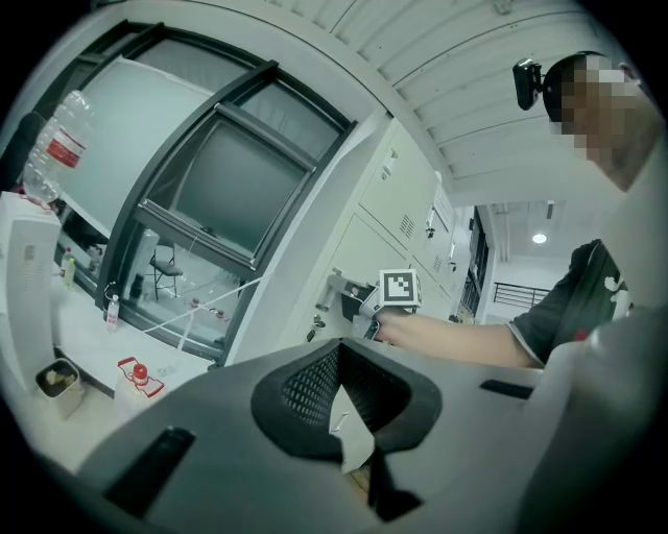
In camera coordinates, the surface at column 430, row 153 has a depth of 123 cm.
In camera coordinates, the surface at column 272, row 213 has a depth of 108 cm.
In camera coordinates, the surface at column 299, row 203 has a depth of 97 cm.
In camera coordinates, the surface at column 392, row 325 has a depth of 26 cm.
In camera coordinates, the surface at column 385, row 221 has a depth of 45 cm.
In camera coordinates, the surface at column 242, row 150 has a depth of 86 cm.
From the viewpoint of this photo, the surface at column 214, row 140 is 75 cm away.
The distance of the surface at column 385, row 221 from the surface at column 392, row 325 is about 31 cm.
